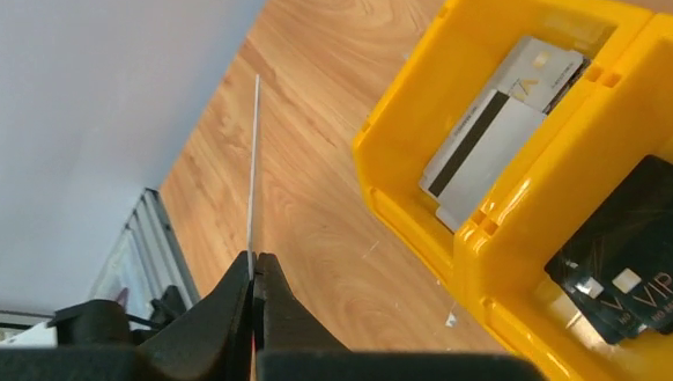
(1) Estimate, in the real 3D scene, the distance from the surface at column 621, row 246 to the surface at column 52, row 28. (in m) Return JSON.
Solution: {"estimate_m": 0.627}
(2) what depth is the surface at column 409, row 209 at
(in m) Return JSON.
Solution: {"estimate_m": 0.365}
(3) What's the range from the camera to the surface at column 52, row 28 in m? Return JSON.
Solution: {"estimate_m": 0.580}
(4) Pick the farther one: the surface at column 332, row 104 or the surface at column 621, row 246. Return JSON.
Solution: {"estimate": "surface at column 332, row 104"}
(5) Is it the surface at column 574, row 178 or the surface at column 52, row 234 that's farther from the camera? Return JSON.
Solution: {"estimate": "surface at column 52, row 234"}
